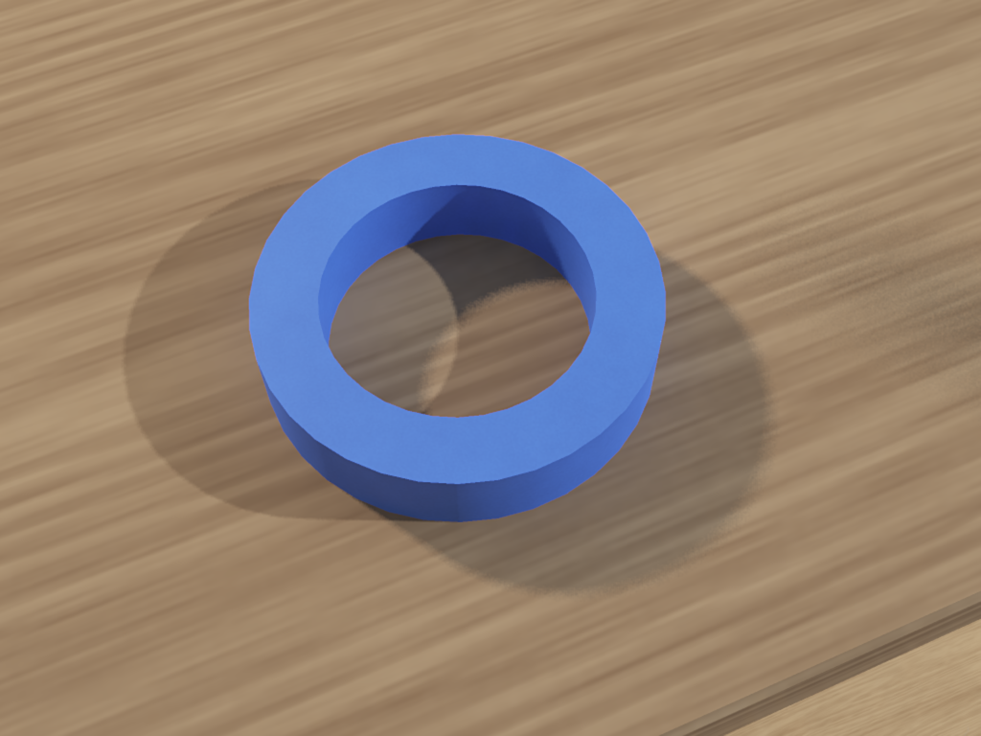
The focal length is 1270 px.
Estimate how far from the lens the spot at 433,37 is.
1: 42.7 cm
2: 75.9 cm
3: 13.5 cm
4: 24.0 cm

1

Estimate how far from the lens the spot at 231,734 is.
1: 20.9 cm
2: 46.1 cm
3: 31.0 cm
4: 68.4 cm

3

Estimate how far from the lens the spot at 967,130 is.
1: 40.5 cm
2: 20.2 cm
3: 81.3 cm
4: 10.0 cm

1

